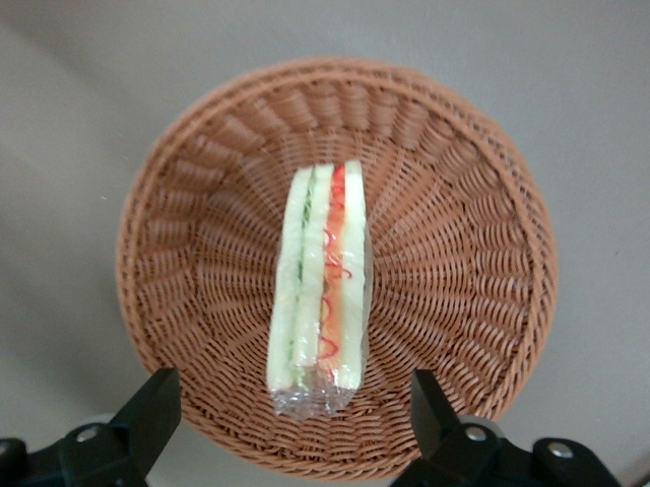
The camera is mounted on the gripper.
range to the round basket at column 476, row 255 - 0.291 m
depth to the spot at column 509, row 213 - 0.249 m
the sandwich at column 318, row 281 depth from viewpoint - 0.214 m
the spot at column 474, row 153 depth (from camera) - 0.241 m
the spot at column 297, row 80 compared to the spot at column 598, row 443, nearer - the spot at column 297, row 80
the spot at column 476, row 356 or the spot at column 87, row 292 nearer camera - the spot at column 476, row 356
